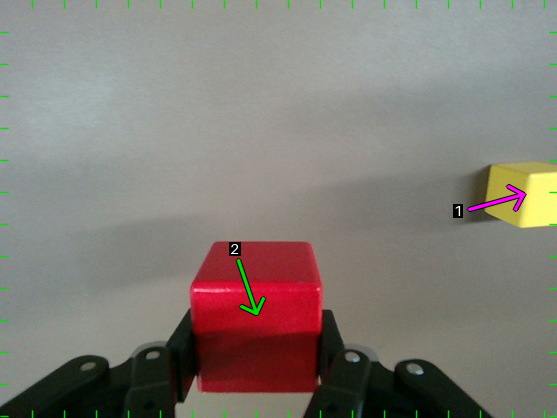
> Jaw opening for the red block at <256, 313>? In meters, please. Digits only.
0.052
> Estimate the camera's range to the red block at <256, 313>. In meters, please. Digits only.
0.130
